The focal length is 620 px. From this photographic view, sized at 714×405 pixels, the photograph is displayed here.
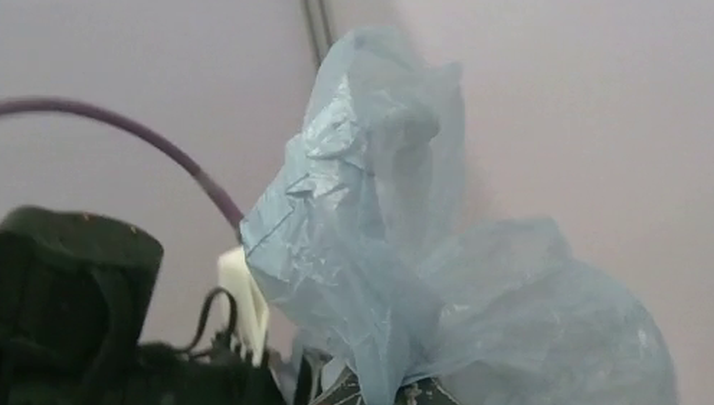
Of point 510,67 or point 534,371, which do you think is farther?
point 510,67

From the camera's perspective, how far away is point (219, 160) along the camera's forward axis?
84.8 cm

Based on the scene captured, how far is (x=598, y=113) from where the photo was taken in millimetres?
684

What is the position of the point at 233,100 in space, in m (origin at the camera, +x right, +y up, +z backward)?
(-0.160, 0.132, -0.852)

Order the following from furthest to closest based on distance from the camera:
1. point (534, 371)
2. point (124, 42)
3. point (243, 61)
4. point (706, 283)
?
point (243, 61), point (124, 42), point (706, 283), point (534, 371)

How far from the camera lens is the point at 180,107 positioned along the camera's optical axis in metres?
0.803

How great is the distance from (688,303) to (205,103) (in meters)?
0.637

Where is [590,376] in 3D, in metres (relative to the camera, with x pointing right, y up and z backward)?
(0.056, -0.042, -0.143)

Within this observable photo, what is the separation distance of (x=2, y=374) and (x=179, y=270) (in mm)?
547

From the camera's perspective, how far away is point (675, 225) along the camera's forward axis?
2.158 ft

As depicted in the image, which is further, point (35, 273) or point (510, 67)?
point (510, 67)

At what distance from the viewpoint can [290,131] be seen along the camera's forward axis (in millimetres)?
920

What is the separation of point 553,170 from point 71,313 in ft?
1.989

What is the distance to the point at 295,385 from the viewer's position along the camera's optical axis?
321mm

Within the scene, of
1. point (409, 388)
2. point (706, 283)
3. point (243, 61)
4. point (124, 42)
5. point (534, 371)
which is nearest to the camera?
point (409, 388)

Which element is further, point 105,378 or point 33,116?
point 33,116

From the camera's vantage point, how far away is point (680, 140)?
0.626 meters

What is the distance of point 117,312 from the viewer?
0.922ft

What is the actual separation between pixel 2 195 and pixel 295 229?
0.673 metres

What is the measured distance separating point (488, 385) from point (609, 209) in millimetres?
644

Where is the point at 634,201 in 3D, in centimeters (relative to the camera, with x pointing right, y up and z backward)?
(31.5, 0.2, -68.5)

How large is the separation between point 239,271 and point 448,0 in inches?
21.62

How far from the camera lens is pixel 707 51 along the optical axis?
0.584m
